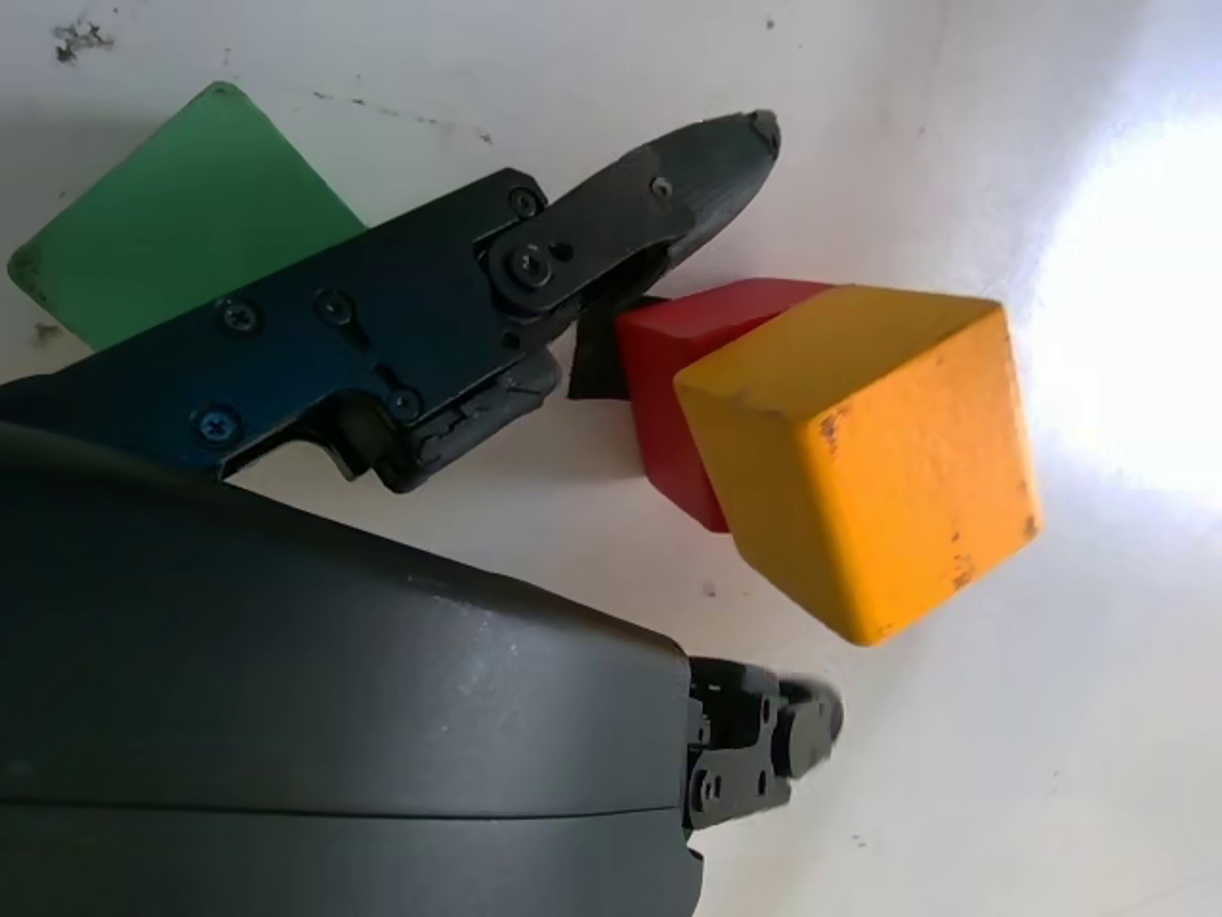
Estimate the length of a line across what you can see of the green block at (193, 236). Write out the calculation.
Real size ≈ 4.6 cm
Endpoints: (78, 336), (295, 149)
Size in the image = sqrt((295 - 78)^2 + (336 - 149)^2) = 286 px
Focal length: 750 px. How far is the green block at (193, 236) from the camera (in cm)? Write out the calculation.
Depth = focal length * real size / size in the image = 750 * 4.6 / 286 = 12.1 cm
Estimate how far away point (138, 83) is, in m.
0.153
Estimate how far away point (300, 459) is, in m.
0.180
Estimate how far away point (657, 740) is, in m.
0.089
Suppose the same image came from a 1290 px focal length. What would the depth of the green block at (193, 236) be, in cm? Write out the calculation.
Depth = focal length * real size / size in the image = 1290 * 4.6 / 286 = 20.7 cm
